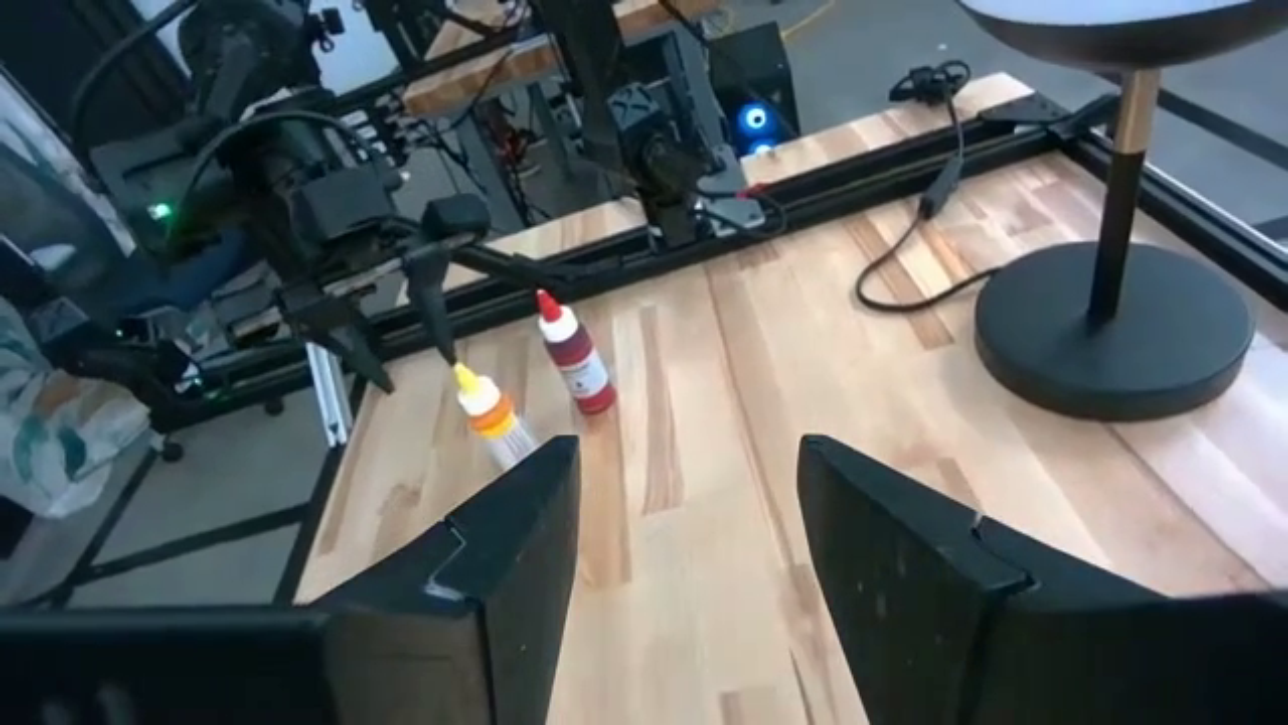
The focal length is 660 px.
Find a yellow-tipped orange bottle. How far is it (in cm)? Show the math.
Pixel: (498, 423)
Endpoints: (470, 426), (509, 397)
Size in pixels = √((509 − 470)² + (426 − 397)²) = 49 px
Actual size ≈ 3.5 cm
Distance from the camera = focal length × actual size / size in pixels = 660 × 3.5 / 49 = 47.1 cm
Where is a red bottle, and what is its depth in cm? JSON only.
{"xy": [570, 345], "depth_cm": 50.8}
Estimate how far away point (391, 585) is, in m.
0.06
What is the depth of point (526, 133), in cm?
219.7
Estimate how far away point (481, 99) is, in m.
1.59
